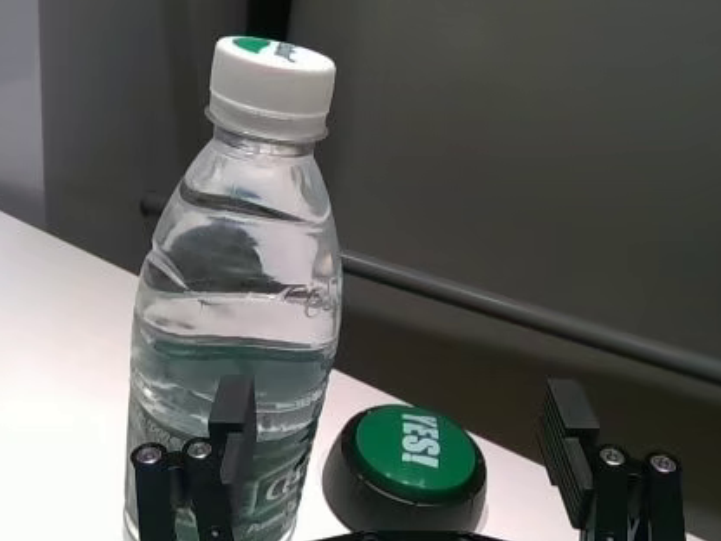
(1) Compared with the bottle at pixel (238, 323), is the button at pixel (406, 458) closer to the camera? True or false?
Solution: False
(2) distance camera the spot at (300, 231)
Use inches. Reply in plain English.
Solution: Close to 6.8 inches.
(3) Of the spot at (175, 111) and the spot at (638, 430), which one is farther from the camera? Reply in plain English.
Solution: The spot at (638, 430), it's more distant.
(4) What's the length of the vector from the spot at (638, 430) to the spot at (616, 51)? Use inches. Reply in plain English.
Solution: Straight line: 18.6 inches.
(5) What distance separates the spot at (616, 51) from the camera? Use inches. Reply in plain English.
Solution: It's roughly 28.0 inches from the lens.
